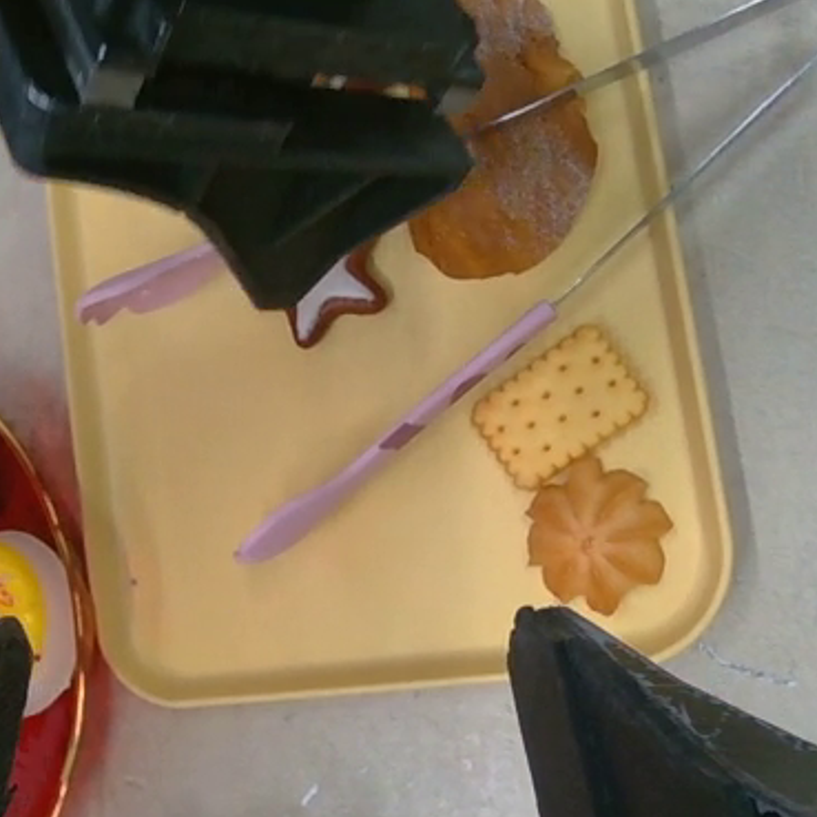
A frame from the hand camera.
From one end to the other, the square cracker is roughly 4.8 centimetres.
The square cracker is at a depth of 28.8 centimetres.
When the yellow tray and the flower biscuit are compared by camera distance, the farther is the yellow tray.
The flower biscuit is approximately 3.9 centimetres in width.
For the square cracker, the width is 3.3 centimetres.
